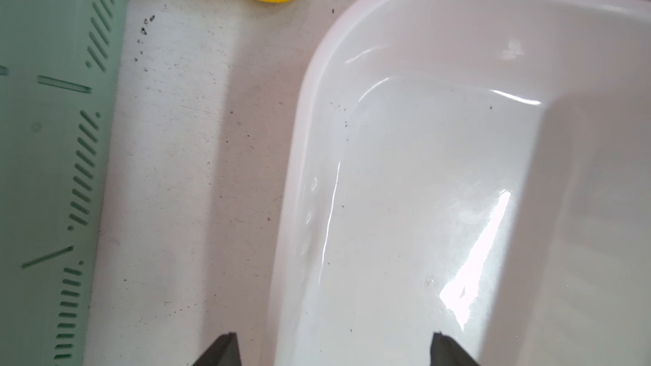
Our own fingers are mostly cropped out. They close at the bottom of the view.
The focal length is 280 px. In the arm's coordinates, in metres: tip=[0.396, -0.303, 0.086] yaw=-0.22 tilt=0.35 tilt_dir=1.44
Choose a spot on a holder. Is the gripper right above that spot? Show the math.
Holder: at (7, 190)
Going straight down, the gripper lands at: (336, 266)
Offset right in the image ≈ -0.136 m
Offset up in the image ≈ 0.049 m
Image right, in the arm's axes = (cos(yaw), sin(yaw)) = (cos(-0.22), sin(-0.22)) = (0.976, -0.218)
Image up, in the arm's axes = (-sin(yaw), cos(yaw)) = (0.218, 0.976)
Move = offset right * image right + offset up * image up = -0.136 * (0.976, -0.218) + 0.049 * (0.218, 0.976) = (-0.122, 0.077) m
Target = tip + move = (0.396, -0.303) + (-0.122, 0.077) = (0.274, -0.226) m
Length of the move = sqrt((-0.122)^2 + 0.077^2) = 0.144 m
Lined up (within 0.02 m)? 0.144 >= 0.02, so no
